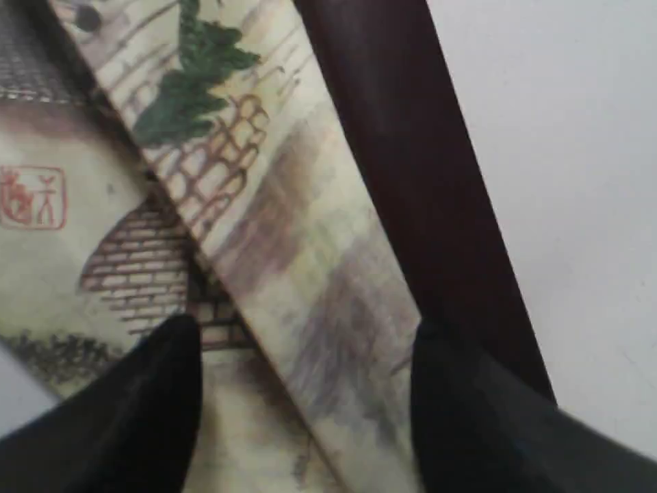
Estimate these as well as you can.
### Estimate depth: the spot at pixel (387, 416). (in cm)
13.5 centimetres

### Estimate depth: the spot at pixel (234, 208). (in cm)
12.3 centimetres

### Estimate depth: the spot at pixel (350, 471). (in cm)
13.0 centimetres

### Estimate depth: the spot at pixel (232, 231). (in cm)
12.2 centimetres

